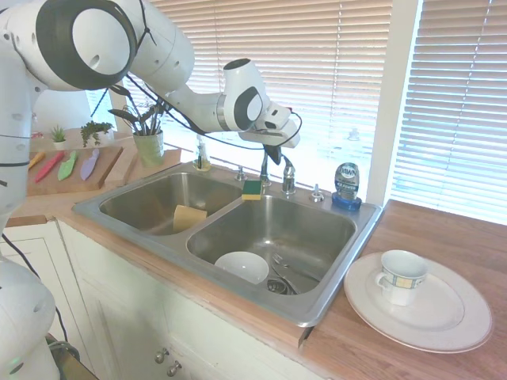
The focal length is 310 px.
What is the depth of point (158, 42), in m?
0.468
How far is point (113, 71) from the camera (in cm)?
36.6
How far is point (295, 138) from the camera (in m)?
0.826
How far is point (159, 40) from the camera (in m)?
0.468
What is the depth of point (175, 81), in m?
0.536
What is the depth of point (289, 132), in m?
0.807
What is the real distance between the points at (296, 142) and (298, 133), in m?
0.026
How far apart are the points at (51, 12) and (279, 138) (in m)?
0.589
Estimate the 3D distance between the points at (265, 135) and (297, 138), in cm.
9.1
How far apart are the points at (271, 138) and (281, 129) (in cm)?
7.0
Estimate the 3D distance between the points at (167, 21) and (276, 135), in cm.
42.9
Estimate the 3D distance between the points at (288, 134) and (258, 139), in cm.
12.3
